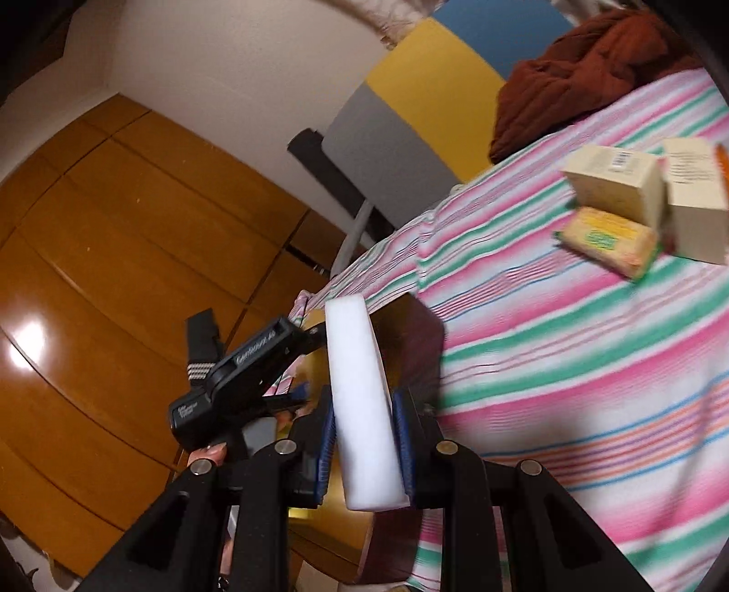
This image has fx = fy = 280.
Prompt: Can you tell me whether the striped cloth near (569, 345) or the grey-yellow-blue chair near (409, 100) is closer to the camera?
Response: The striped cloth

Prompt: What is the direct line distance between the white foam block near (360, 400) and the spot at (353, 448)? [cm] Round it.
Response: Around 2 centimetres

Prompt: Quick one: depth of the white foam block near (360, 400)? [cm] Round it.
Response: Around 11 centimetres

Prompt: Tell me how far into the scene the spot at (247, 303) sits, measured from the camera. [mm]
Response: Around 1169 millimetres

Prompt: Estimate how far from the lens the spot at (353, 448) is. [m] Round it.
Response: Around 0.09 metres

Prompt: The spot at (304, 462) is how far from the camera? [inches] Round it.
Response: Around 3 inches

